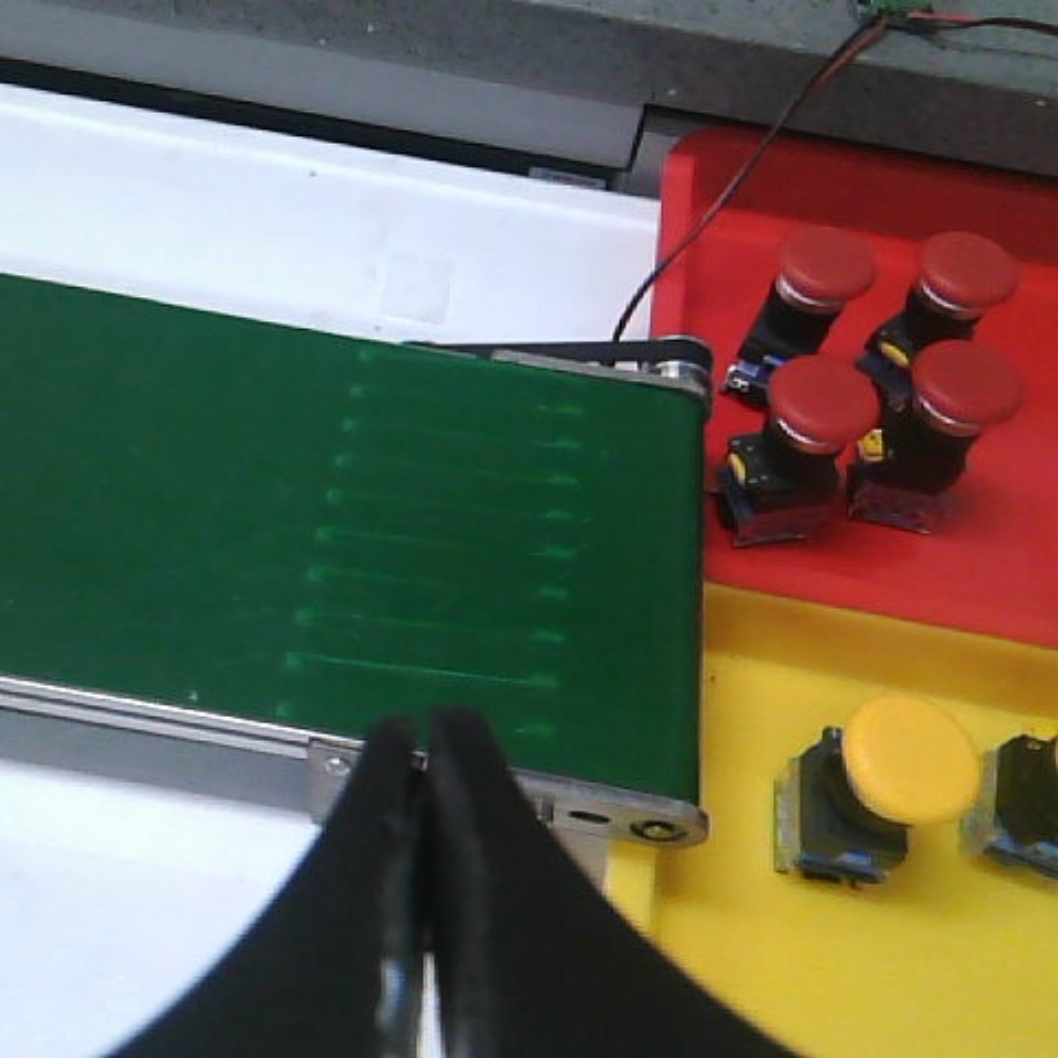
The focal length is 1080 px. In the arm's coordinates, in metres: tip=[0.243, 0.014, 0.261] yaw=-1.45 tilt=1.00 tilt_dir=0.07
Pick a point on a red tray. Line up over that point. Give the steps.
Red tray: at (1028, 563)
Spot straight below the gripper: below the image
Error right in the image ≈ 0.252 m
Error up in the image ≈ 0.192 m
Image right, in the arm's axes = (cos(yaw), sin(yaw)) = (cos(-1.45), sin(-1.45)) = (0.121, -0.993)
Image up, in the arm's axes = (-sin(yaw), cos(yaw)) = (0.993, 0.121)
Move = error right * image right + error up * image up = 0.252 * (0.121, -0.993) + 0.192 * (0.993, 0.121) = (0.221, -0.227) m
New position = tip + move = (0.243, 0.014) + (0.221, -0.227) = (0.464, -0.213) m
Length of the move = sqrt(0.221^2 + (-0.227)^2) = 0.317 m
Lined up already (within 0.02 m)? 0.317 >= 0.02, so no
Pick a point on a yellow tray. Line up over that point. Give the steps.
Yellow tray: at (964, 957)
Spot straight below the gripper: below the image
Error right in the image ≈ 0.183 m
Error up in the image ≈ 0.046 m
Image right, in the arm's axes = (cos(yaw), sin(yaw)) = (cos(-1.45), sin(-1.45)) = (0.121, -0.993)
Image up, in the arm's axes = (-sin(yaw), cos(yaw)) = (0.993, 0.121)
Move = error right * image right + error up * image up = 0.183 * (0.121, -0.993) + 0.046 * (0.993, 0.121) = (0.068, -0.176) m
New position = tip + move = (0.243, 0.014) + (0.068, -0.176) = (0.311, -0.162) m
Length of the move = sqrt(0.068^2 + (-0.176)^2) = 0.189 m
Lined up already (within 0.02 m)? 0.189 >= 0.02, so no
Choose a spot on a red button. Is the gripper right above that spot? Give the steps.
Red button: at (968, 274)
Spot straight below the gripper: below the image
Error right in the image ≈ 0.216 m
Error up in the image ≈ 0.269 m
Image right, in the arm's axes = (cos(yaw), sin(yaw)) = (cos(-1.45), sin(-1.45)) = (0.121, -0.993)
Image up, in the arm's axes = (-sin(yaw), cos(yaw)) = (0.993, 0.121)
Move = error right * image right + error up * image up = 0.216 * (0.121, -0.993) + 0.269 * (0.993, 0.121) = (0.293, -0.182) m
New position = tip + move = (0.243, 0.014) + (0.293, -0.182) = (0.536, -0.168) m
Length of the move = sqrt(0.293^2 + (-0.182)^2) = 0.345 m
Lined up (within 0.02 m)? 0.345 >= 0.02, so no
